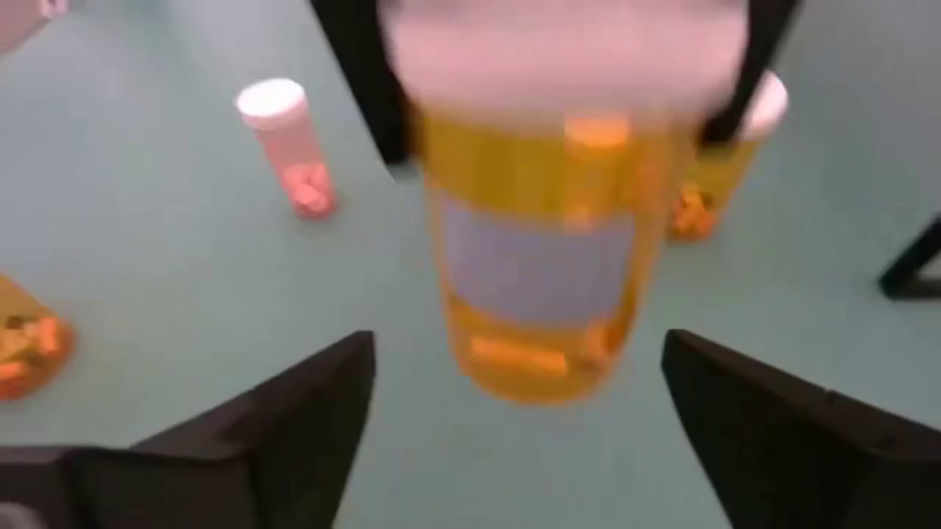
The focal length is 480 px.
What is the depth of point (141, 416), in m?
0.175
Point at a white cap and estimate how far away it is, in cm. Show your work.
Location: (272, 100)
Edges: (241, 113), (303, 92)
Span in pixels = √((303 - 241)² + (113 - 92)²) = 65 px
True span ≈ 2.6 cm
Depth = focal length × true span / span in pixels = 480 × 2.6 / 65 = 19.2 cm
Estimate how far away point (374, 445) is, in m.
0.164
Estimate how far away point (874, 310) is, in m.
0.187
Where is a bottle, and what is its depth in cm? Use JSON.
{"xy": [563, 88], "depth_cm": 6.2}
